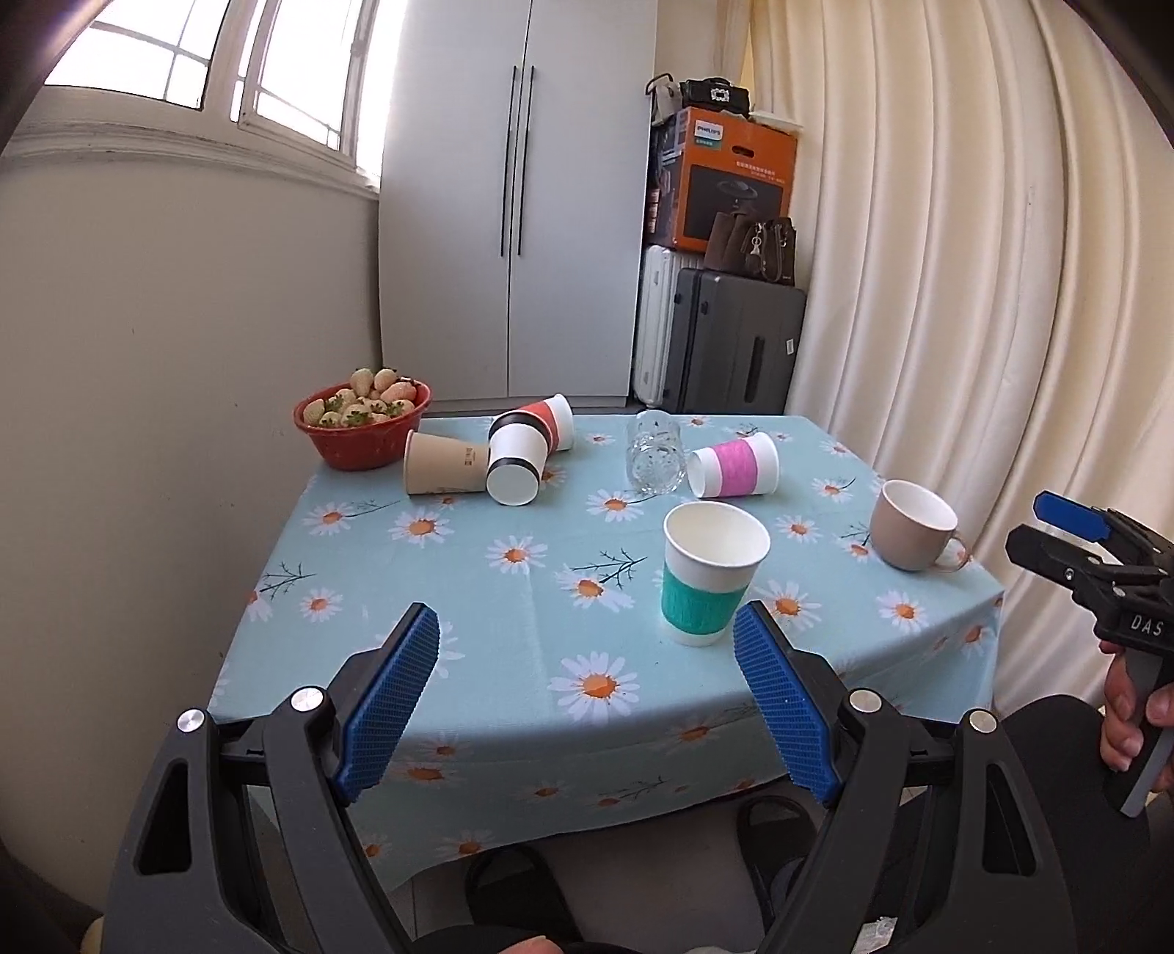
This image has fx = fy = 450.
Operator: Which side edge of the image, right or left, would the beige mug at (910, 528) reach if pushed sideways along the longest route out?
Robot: left
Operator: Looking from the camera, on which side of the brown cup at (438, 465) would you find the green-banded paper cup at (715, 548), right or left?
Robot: right
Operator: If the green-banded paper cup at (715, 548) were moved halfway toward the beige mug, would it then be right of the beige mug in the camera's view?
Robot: no
